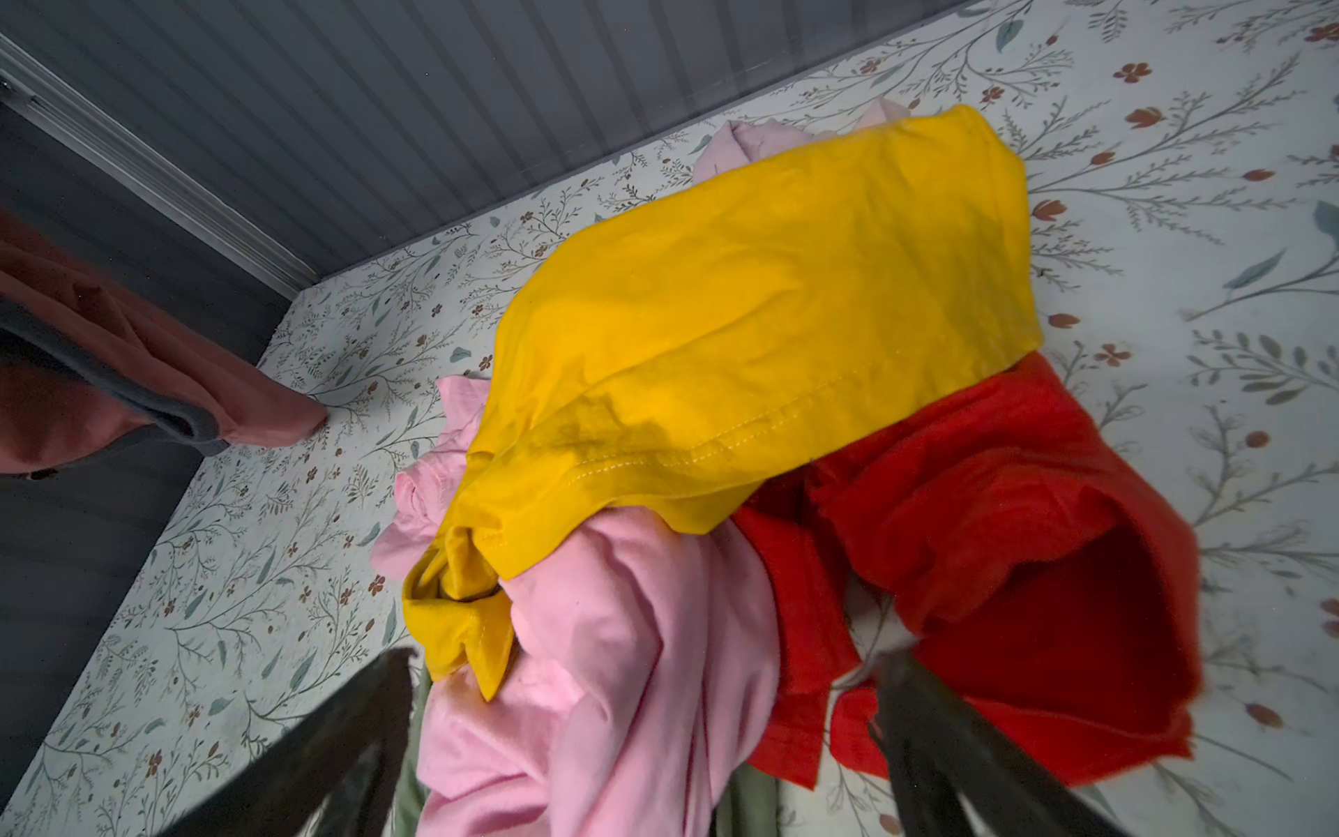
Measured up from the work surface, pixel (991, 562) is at 87 mm.
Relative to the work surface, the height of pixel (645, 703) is 100 mm.
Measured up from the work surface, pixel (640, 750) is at 98 mm.
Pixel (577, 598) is 107 mm above the work surface.
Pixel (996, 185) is 91 mm above the work surface.
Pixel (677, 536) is 100 mm above the work surface.
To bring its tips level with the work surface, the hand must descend 163 mm.
